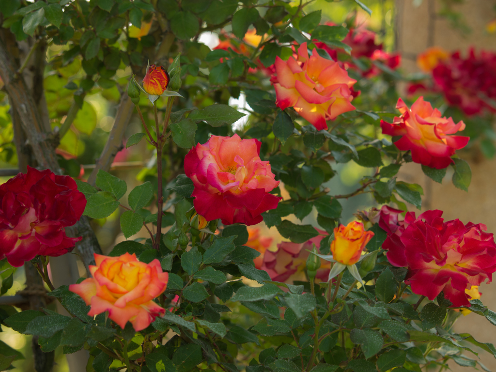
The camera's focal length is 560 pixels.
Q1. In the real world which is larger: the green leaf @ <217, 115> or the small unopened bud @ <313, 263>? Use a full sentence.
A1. The larger object between the green leaf @ <217, 115> and the small unopened bud @ <313, 263> turns out to be the green leaf.

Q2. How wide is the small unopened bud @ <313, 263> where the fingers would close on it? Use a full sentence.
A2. To fit around the small unopened bud @ <313, 263>, the fingers should spread 1.2 centimeters.

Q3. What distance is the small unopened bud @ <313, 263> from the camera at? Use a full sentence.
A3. The z-distance from the camera to the small unopened bud @ <313, 263> is 49.0 centimeters.

